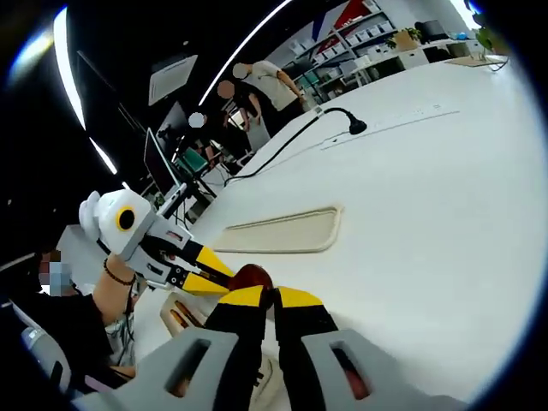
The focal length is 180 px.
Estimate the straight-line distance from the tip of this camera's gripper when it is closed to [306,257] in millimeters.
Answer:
47

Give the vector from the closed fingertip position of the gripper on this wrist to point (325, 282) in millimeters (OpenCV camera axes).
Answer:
(33, 8, 5)

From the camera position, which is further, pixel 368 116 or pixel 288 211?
pixel 368 116

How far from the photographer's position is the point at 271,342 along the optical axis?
11.6 cm

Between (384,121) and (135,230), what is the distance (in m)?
0.424

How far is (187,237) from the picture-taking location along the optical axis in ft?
0.656

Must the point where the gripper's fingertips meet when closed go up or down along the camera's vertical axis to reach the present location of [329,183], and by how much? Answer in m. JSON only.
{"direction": "up", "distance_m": 0.085}

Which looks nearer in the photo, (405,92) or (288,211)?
(288,211)

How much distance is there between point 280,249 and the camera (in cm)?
20.2

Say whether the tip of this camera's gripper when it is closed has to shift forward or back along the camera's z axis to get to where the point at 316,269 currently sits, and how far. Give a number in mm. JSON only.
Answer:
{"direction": "forward", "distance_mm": 22}

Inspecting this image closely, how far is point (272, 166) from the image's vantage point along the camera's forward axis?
1.588 feet

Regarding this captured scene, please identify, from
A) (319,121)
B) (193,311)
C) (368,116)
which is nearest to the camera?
(193,311)

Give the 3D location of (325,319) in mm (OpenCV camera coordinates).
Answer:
(25, 51, 67)

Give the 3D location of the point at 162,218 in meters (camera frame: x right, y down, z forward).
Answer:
(-0.144, 0.018, 0.208)

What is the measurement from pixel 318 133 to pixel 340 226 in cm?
36.5

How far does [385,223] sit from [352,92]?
761mm

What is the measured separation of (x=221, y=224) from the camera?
402mm

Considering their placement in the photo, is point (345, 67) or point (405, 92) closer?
point (405, 92)

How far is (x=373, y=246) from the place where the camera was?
12.6 centimetres

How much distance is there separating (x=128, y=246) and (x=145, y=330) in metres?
0.260

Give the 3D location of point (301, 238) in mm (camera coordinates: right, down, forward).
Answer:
(34, 36, 194)

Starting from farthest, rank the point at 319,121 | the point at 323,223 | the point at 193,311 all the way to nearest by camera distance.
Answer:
the point at 319,121 → the point at 193,311 → the point at 323,223

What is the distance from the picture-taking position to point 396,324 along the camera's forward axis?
71 millimetres

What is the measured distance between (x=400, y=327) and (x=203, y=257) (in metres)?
0.194

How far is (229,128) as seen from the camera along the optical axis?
7.366 feet

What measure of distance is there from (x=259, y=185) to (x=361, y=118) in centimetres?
29.3

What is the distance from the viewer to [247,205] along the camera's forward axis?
38.2cm
